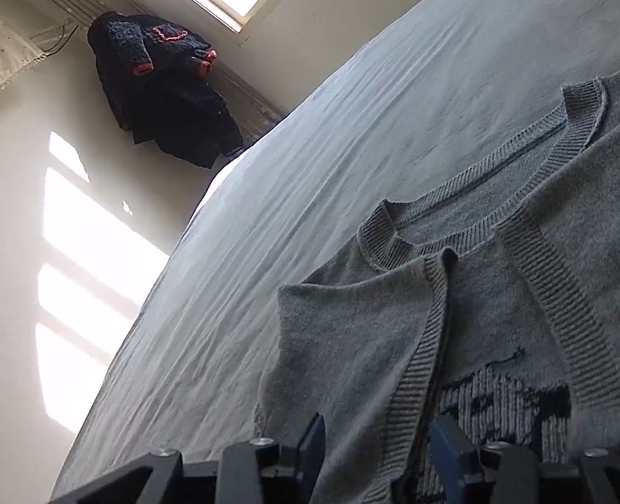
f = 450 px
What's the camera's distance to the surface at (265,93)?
around 2.59 metres
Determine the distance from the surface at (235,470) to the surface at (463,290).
around 0.13 metres
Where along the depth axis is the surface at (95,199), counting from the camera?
around 2.10 metres
